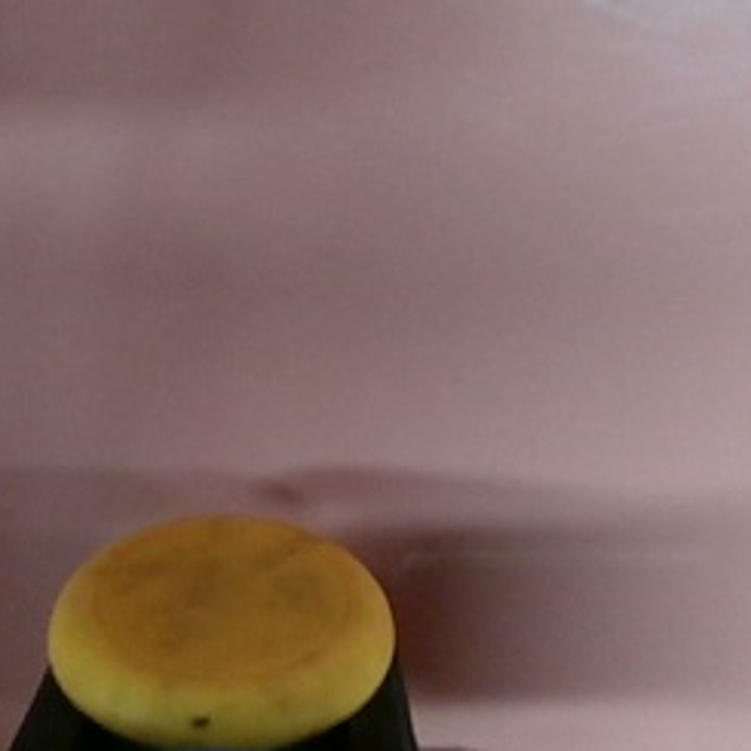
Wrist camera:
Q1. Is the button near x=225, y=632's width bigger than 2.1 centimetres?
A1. yes

